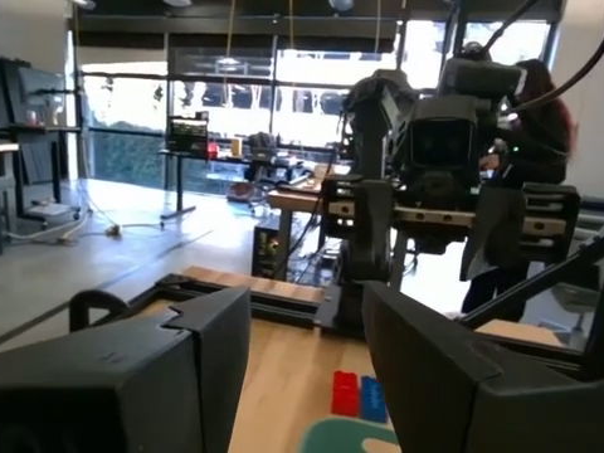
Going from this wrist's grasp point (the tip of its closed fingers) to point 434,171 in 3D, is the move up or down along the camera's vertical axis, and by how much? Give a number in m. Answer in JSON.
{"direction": "up", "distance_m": 0.063}

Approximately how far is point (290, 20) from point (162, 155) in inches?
80.54

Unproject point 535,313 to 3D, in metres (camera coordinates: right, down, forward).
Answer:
(1.401, 0.530, 2.561)

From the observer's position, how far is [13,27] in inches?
160.42

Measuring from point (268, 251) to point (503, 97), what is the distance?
2.39 meters

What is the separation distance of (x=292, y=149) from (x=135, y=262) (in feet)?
6.91

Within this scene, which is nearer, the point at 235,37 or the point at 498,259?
the point at 498,259

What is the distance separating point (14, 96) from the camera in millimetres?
3881

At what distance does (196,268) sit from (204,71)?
4.14 m

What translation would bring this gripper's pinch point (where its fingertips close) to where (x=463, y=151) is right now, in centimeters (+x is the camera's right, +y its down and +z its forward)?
(12.0, -7.6, 20.7)

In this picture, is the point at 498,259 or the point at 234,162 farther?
the point at 234,162

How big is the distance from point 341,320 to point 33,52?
5165 mm

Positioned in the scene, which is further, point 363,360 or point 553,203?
point 363,360

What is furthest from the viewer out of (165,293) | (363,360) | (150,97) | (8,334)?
(150,97)

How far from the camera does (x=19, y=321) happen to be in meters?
2.12

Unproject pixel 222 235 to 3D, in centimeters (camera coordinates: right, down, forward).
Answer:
(-81.1, 9.6, 405.1)

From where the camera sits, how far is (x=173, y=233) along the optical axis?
13.116 ft

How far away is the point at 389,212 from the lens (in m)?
0.32

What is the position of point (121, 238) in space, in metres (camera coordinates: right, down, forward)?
(-1.690, 0.112, 3.673)

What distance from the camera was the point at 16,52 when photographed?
162.70 inches

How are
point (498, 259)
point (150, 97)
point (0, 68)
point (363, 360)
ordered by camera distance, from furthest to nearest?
point (150, 97), point (0, 68), point (363, 360), point (498, 259)

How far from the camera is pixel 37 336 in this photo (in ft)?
6.55

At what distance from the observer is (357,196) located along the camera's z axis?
33.7 centimetres

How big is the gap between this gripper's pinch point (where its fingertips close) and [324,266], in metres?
2.75

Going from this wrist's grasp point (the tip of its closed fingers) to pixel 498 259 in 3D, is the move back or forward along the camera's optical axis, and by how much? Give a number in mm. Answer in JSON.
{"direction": "forward", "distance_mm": 188}

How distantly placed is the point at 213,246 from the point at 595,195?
3.37 m

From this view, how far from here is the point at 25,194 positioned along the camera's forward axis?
12.344 feet
